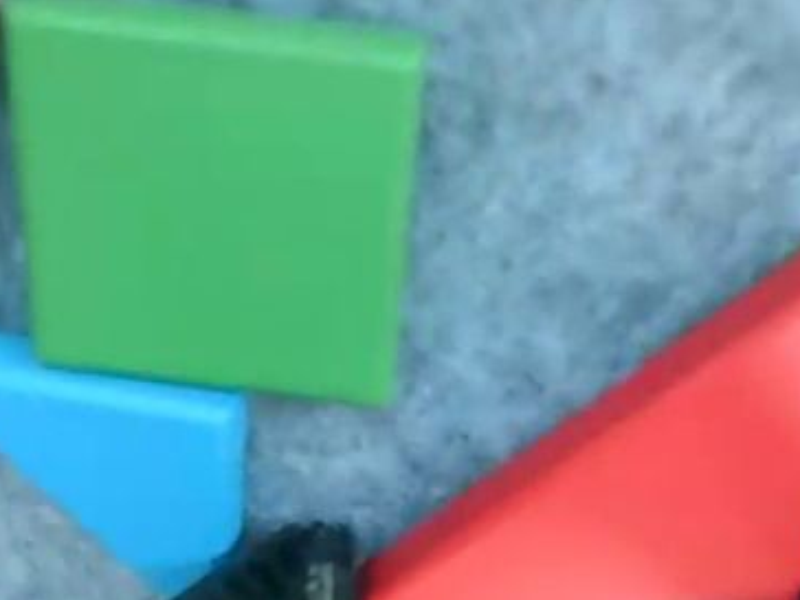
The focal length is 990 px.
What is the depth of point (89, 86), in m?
0.09
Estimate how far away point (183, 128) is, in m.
0.09
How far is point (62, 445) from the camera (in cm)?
10.3
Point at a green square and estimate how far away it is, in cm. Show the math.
Pixel: (214, 159)
Edges: (20, 181), (407, 216)
Apparent size = sqrt((407 - 20)**2 + (216 - 181)**2) = 389 px
True size ~ 3.5 cm
Distance from the camera = focal length * true size / apparent size = 990 * 3.5 / 389 = 8.9 cm
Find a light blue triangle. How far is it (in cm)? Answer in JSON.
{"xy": [141, 458], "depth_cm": 10.3}
